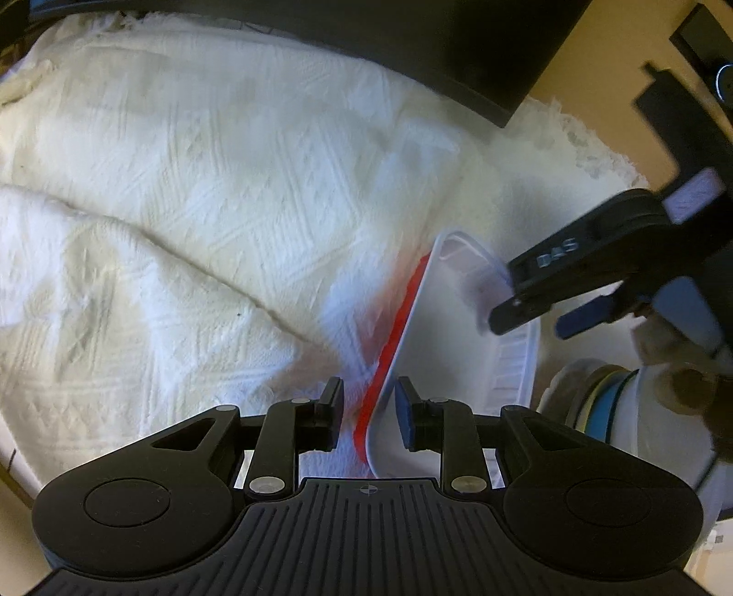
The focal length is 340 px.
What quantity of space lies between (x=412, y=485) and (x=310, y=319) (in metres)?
0.167

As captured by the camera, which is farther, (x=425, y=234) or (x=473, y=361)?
(x=425, y=234)

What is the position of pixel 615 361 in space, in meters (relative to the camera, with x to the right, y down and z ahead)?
(0.298, 0.071, 0.329)

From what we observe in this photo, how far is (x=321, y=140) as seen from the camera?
0.242 meters

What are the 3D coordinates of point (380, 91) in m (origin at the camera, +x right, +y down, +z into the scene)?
(0.013, -0.183, 0.260)

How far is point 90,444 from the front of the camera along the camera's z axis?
14.3 cm

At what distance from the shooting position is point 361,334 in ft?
0.724

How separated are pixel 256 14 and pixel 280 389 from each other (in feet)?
1.093

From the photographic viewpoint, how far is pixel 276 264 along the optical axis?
8.60 inches

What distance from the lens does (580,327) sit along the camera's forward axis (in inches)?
8.07

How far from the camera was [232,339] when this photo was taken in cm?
19.1

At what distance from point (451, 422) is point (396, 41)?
29.9cm

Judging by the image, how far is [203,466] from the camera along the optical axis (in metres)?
0.061

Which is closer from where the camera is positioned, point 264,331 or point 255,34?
point 264,331

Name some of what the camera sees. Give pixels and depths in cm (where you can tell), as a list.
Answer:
- white cloth (192, 193): 21.0 cm
- clear rectangular container (446, 353)
- dark monitor (412, 41): 23.4 cm

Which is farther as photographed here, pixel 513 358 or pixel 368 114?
pixel 368 114

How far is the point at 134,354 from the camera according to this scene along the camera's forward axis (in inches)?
6.84

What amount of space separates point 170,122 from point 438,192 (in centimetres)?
22.5
